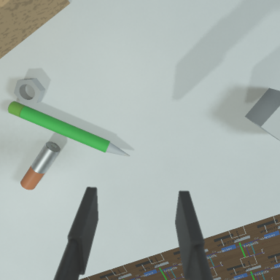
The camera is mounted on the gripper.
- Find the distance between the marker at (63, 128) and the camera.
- Approx. 7.5in
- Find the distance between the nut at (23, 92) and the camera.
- Approx. 7.3in
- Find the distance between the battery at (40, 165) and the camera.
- Approx. 7.9in
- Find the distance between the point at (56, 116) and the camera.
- Approx. 7.8in
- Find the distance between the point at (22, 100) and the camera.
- Approx. 7.2in
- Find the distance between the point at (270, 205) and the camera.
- Approx. 9.0in
